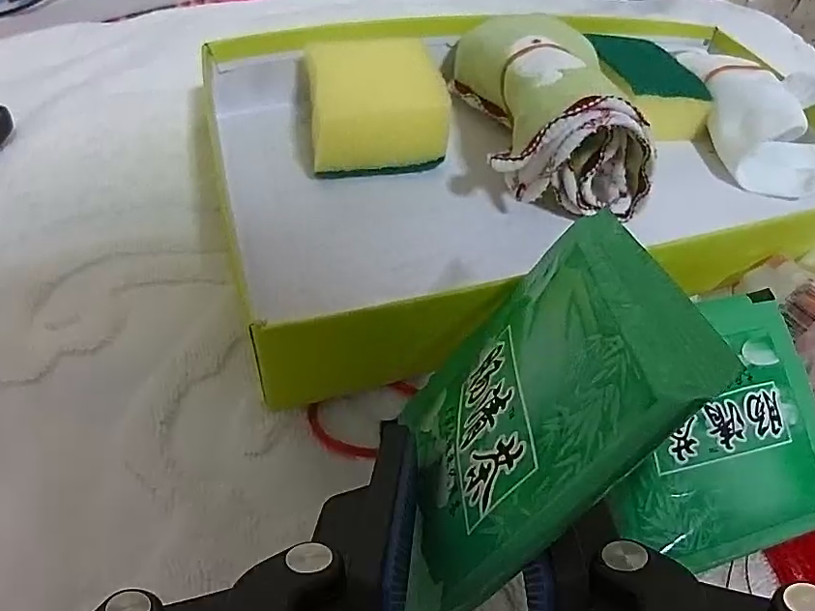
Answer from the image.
Q: A bar sliding in from the left side of the image would reach which one last, the yellow sponge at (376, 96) or the dark green tissue pack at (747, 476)?
A: the dark green tissue pack
Q: If a vertical line is drawn on the image halfway between the yellow sponge and the dark green tissue pack, is the dark green tissue pack to its right or left?
A: right
Q: Considering only the yellow sponge and the dark green tissue pack, is the dark green tissue pack in the background or the foreground?
A: the foreground
